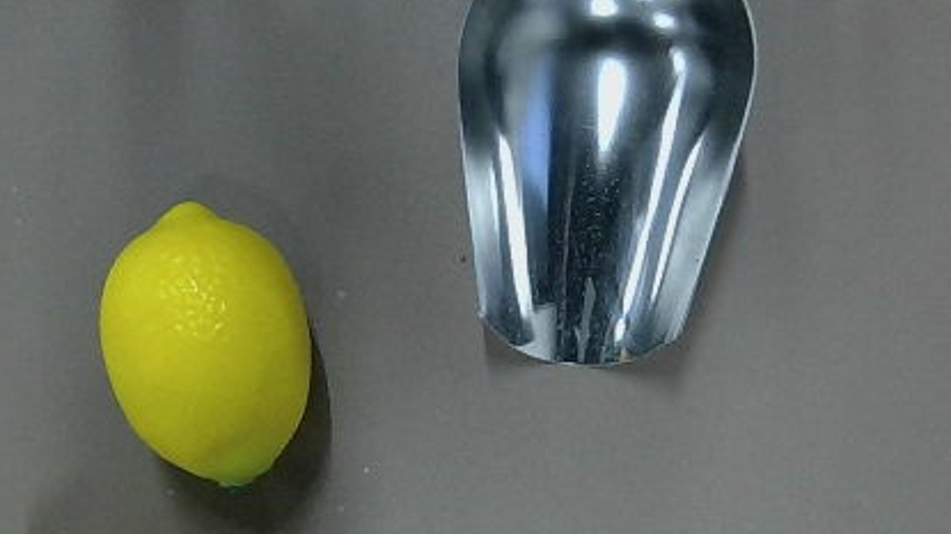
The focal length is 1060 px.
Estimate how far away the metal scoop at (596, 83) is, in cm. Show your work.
Actual size ≈ 9.8 cm
Endpoints: (459, 83), (752, 83)
Apparent size = 752 - 459 = 293 px
Distance = focal length · actual size / apparent size = 1060 · 9.8 / 293 = 35.5 cm
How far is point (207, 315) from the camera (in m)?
0.325
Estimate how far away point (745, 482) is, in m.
0.383
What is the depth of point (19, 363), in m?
0.390
